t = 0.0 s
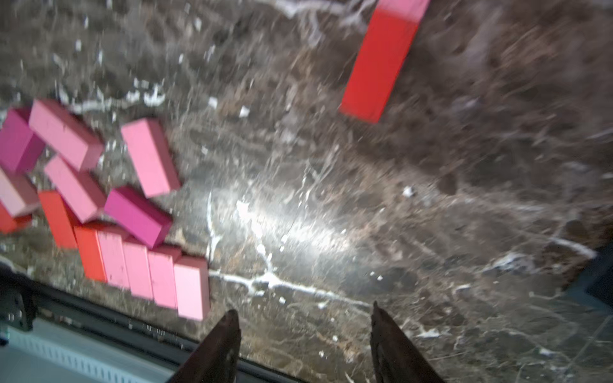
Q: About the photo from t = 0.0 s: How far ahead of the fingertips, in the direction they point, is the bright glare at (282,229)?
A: 4.2 inches
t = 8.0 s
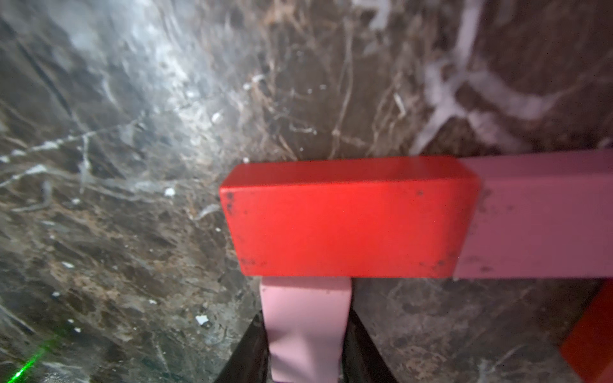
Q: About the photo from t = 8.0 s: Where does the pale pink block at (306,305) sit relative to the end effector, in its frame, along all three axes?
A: Right by 0.0 inches, up by 1.1 inches, back by 0.6 inches
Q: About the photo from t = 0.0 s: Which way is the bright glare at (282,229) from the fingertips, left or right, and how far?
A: Left by 0.9 inches
